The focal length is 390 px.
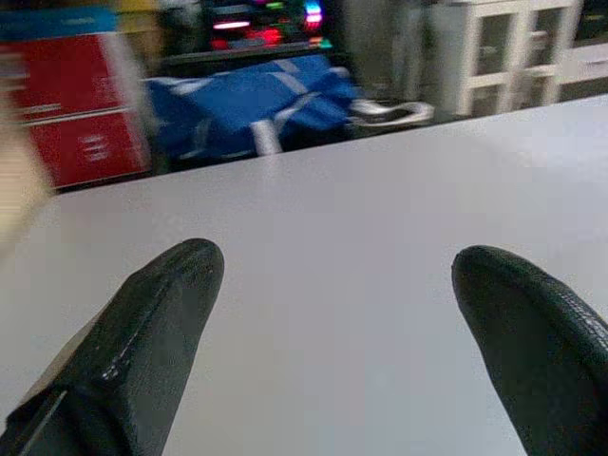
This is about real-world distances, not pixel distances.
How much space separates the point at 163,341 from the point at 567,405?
0.231ft

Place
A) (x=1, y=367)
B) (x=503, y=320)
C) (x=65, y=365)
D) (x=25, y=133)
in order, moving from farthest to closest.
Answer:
(x=25, y=133)
(x=1, y=367)
(x=503, y=320)
(x=65, y=365)

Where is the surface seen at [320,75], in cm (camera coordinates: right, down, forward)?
(2.5, -28.1, 71.5)

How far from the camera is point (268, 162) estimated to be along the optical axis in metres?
0.617

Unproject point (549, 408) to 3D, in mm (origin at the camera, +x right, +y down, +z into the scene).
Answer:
(43, 32, 69)

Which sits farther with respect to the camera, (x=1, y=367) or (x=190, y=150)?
(x=190, y=150)

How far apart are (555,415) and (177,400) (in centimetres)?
7.1

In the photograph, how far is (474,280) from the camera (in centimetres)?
9.2

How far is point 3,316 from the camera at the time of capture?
334 millimetres

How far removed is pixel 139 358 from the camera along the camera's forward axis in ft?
0.202

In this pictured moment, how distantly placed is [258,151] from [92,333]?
24.38 inches

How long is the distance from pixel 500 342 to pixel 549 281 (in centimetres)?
1.8

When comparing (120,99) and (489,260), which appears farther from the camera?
(120,99)

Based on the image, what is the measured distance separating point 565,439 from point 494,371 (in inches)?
0.88

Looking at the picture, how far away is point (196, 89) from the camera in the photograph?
61.7cm

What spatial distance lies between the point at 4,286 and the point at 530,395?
1.488 feet

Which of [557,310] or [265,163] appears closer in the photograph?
[557,310]

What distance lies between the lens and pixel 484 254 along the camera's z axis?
3.56 inches

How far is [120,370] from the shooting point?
58mm

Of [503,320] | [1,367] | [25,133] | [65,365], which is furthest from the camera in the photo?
[25,133]

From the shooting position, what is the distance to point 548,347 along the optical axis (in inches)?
2.68

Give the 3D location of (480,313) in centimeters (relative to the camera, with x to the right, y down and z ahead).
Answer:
(4.1, 2.1, 9.1)

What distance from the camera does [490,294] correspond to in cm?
8.6
